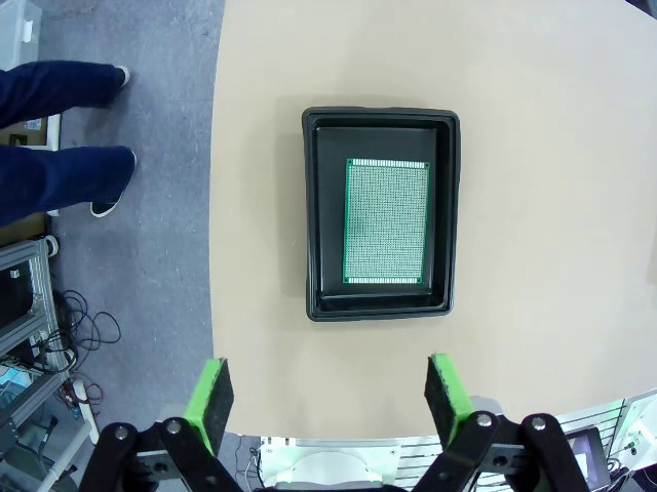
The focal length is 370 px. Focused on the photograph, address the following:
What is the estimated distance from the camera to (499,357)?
0.390 meters

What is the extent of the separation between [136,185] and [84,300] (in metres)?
0.543

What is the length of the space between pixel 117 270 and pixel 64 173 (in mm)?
575

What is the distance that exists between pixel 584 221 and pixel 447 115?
22.2 centimetres

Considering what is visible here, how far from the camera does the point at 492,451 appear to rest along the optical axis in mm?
86

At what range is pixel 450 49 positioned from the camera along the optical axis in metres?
0.314

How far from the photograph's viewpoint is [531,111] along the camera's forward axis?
0.329m

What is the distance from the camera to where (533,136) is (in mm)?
336

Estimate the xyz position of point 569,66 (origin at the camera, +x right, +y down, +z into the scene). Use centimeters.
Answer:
(27.2, -20.9, 31.8)

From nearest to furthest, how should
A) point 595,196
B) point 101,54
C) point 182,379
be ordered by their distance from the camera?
point 595,196 < point 101,54 < point 182,379

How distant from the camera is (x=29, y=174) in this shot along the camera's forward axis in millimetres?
612

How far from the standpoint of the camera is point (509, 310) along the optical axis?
0.377 m

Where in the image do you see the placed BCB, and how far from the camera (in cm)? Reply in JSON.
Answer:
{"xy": [387, 221], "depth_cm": 34.8}

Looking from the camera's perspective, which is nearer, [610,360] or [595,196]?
[595,196]

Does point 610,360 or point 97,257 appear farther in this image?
point 97,257

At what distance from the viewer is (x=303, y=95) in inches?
12.64

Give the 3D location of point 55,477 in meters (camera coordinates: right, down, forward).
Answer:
(-1.147, 0.955, 1.014)

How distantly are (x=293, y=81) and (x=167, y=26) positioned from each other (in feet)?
3.642
